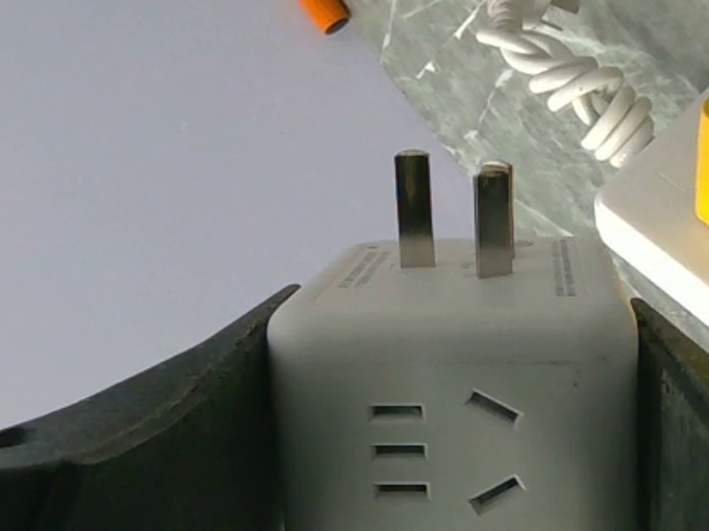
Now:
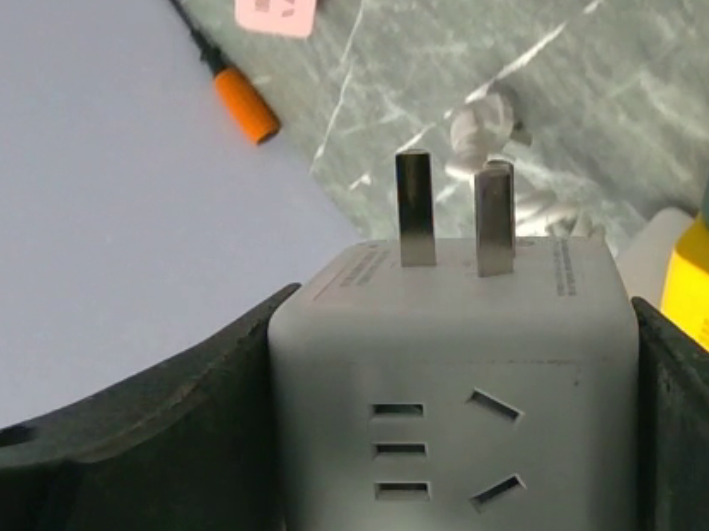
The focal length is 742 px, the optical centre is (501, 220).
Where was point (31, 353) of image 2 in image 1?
[113, 235]
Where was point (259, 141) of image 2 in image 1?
[328, 32]
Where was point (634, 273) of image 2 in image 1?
[677, 149]
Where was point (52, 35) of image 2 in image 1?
out of view
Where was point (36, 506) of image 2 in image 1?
on the gripper
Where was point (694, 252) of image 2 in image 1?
out of view
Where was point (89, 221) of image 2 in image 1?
[164, 110]
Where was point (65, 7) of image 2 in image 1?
out of view
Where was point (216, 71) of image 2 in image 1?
out of view
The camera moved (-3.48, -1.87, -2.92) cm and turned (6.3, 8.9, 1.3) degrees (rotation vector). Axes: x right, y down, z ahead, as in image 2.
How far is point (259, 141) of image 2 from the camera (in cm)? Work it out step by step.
Same point in image 1: (328, 32)
Lens distortion: small
Corrected for the turn = (328, 32) rotated by (-6.3, -8.9, -1.3) degrees = (203, 115)
Shift in x = 203 - 259 = -56 px
Pixels from centre = 203 - 501 = -298 px
Depth = (focal length * move right - pixels from centre * move ahead) / shift = (742 * (-3.48) - (-298) * (-2.92)) / (-56) = (-2582.16 - 870.16) / (-56) = -3452.32 / (-56) = 61.6 cm
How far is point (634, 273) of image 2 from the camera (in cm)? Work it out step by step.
Same point in image 1: (677, 149)
Lens distortion: small
Corrected for the turn = (677, 149) rotated by (-6.3, -8.9, -1.3) degrees = (557, 229)
Shift in x = 557 - 634 = -77 px
Pixels from centre = 557 - 501 = 56 px
Depth = (focal length * move right - pixels from centre * move ahead) / shift = (742 * (-3.48) - 56 * (-2.92)) / (-77) = (-2582.16 - (-163.52)) / (-77) = -2418.64 / (-77) = 31.4 cm
